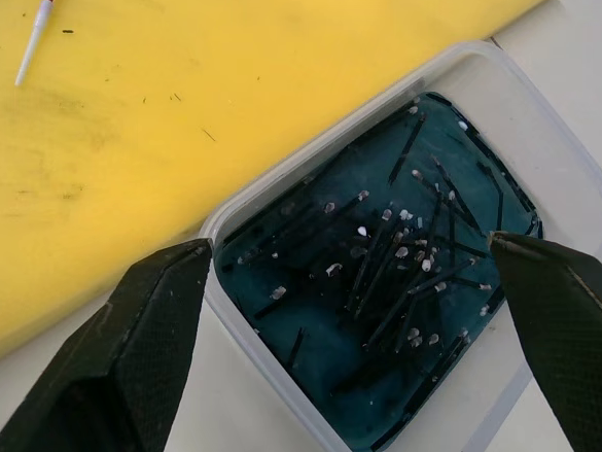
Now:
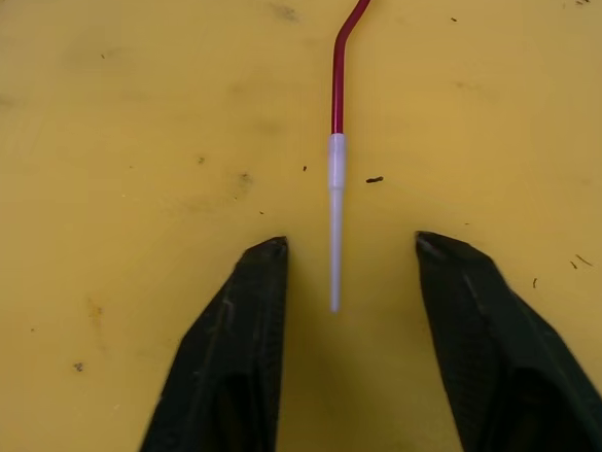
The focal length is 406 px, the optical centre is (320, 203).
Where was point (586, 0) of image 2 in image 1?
out of view
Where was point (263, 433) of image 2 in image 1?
on the gripper
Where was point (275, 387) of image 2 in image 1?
on the gripper
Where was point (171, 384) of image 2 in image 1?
on the gripper
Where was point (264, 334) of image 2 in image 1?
on the gripper
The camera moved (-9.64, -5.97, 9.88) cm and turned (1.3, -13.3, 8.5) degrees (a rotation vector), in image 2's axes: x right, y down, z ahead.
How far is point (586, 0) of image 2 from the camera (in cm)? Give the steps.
Same point in image 1: out of view, so can't triangulate
Estimated depth: about 13.6 cm
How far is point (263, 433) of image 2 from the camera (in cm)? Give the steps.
Same point in image 1: it moves with the camera, so can't triangulate
Estimated depth: about 6.7 cm
